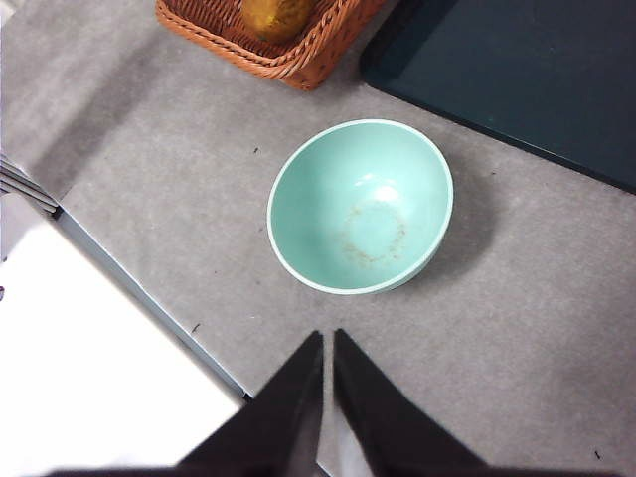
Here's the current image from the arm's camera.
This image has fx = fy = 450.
Given 0.78 m, is the point at [462, 201] nearer the camera than that? Return a boolean.
=> True
Along the camera's viewing axis, how much farther is the point at [302, 304] than the point at [417, 447] in metres? Just the number.
=> 0.256
Estimate how far the point at [397, 229] lies from the point at [111, 381] in the physical scene. I need it in metres. Just the number.
=> 0.252
In this picture, how far from the camera is the point at [385, 341] in metres? Just the number.
=> 0.297
depth of the point at [397, 229]
I need it in metres. Just the number.
=> 0.319
Not the pixel distance, the real one: how far is the point at [86, 399] from the point at [302, 304] in metres? Just the number.
=> 0.191
Report the depth value at the point at [111, 381]. I need it in metres. Just the number.
=> 0.354
From the camera, how far is the point at [86, 399] in metres? Just the number.
=> 0.355
